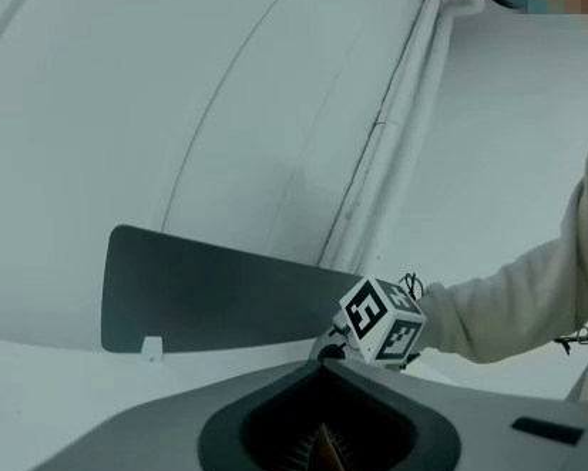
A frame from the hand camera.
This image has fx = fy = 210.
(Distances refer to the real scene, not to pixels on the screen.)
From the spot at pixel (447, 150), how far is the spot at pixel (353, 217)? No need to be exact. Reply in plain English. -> It comes to 0.74 m.
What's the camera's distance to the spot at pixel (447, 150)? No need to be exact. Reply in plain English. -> The spot at pixel (447, 150) sits about 0.92 m away.
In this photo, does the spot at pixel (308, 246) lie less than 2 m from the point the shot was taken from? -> yes
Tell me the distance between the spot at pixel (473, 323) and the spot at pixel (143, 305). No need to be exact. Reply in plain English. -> Estimated: 0.52 m.
